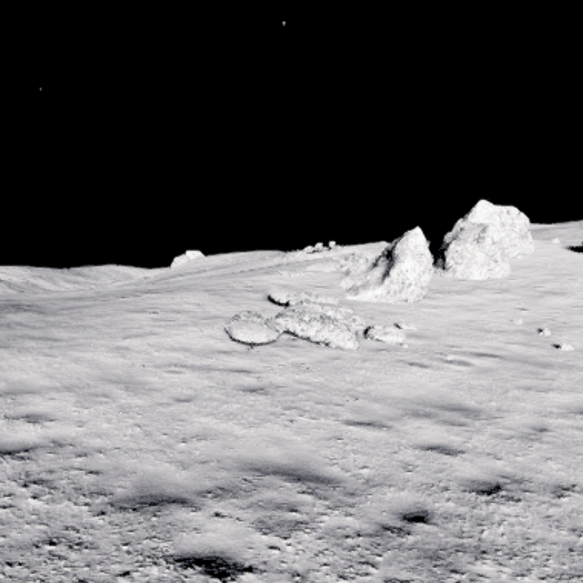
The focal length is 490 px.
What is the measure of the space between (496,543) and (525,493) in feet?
4.60

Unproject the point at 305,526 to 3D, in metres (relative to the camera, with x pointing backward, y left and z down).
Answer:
(-4.80, -0.12, 2.35)

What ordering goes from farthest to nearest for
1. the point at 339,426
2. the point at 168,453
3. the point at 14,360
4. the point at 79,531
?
the point at 14,360 > the point at 339,426 > the point at 168,453 > the point at 79,531

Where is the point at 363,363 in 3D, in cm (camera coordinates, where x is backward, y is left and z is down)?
(-1088, -154, 163)

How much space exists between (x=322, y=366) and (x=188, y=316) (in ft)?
16.4

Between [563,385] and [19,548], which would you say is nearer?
[19,548]

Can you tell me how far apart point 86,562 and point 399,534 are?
9.68 feet

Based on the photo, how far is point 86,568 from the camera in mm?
3779

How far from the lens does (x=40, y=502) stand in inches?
184

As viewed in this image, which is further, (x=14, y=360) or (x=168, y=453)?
(x=14, y=360)

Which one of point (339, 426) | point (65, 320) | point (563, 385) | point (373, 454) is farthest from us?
point (65, 320)

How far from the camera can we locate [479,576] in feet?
14.4

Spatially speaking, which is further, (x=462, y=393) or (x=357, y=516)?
(x=462, y=393)

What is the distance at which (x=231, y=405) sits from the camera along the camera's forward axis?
797cm

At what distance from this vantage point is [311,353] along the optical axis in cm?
1129

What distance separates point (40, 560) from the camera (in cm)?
380

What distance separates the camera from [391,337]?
12.5m

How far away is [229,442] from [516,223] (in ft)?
62.3

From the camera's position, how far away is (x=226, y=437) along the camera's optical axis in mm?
6762

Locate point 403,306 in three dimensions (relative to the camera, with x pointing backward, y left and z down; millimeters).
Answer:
(-16632, -3647, 583)

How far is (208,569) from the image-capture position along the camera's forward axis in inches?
156

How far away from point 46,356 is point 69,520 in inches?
239

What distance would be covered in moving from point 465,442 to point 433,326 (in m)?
7.28
